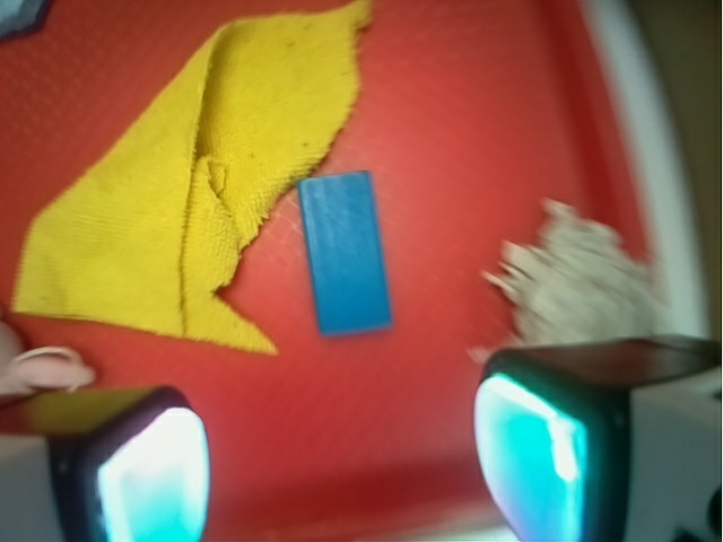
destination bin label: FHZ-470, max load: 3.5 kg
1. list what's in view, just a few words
yellow cloth, blue block, frayed whitish object, pinkish object, gripper fingers, red tray
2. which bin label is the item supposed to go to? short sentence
It should go to the bin labelled FHZ-470.
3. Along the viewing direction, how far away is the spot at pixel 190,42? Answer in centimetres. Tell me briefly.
The range from the camera to the spot at pixel 190,42 is 15.7 centimeters.
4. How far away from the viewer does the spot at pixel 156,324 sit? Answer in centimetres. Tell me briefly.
The camera sees the spot at pixel 156,324 at a depth of 15.1 centimeters.
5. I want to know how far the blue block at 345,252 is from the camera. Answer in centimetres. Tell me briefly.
The range from the camera to the blue block at 345,252 is 14.5 centimeters.
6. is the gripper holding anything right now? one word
No
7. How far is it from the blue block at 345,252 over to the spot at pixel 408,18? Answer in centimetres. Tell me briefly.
Going straight from the blue block at 345,252 to the spot at pixel 408,18 covers 11.1 centimeters.
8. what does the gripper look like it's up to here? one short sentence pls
It looks like the open gripper is lining up to pick something up from the red surface.
